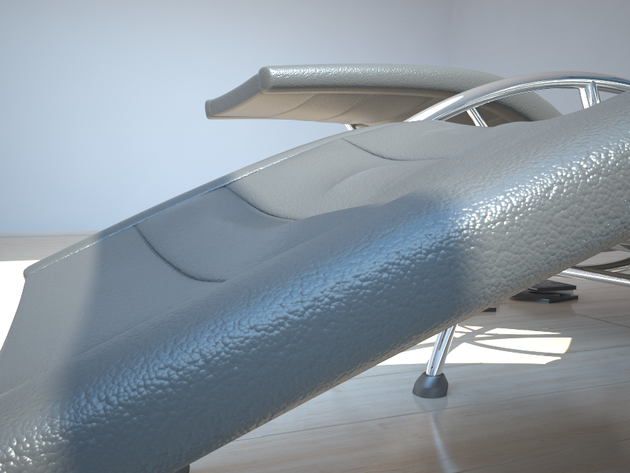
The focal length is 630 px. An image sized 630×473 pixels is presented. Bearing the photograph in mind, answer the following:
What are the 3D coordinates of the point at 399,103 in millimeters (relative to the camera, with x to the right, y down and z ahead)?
(199, -315, 1487)

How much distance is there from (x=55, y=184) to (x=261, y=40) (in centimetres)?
234

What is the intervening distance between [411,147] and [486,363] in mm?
1012

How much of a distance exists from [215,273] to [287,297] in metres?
0.14

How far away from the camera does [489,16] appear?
20.7ft

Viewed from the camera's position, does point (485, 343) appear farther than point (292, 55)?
No

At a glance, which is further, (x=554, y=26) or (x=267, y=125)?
(x=267, y=125)

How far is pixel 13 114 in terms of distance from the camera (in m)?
5.38

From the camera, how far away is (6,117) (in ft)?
17.6

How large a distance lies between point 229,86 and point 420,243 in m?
6.00

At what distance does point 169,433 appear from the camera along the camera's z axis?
0.25m

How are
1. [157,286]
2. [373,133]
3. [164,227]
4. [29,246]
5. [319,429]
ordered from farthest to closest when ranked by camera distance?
[29,246]
[319,429]
[373,133]
[164,227]
[157,286]

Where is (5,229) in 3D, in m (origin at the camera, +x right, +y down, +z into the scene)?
(-2.64, -0.06, 5.43)

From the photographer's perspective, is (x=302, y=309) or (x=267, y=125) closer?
(x=302, y=309)

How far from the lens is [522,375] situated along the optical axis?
151 cm

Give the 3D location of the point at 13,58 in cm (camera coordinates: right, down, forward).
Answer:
(-255, -150, 535)

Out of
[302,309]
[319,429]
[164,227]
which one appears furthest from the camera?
[319,429]

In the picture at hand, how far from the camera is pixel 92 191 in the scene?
5663 mm

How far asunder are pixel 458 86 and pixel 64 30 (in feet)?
16.4

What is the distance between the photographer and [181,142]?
19.4 feet

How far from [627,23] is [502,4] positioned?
1.60m

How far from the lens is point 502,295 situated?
289 mm

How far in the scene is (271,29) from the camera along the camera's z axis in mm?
6143
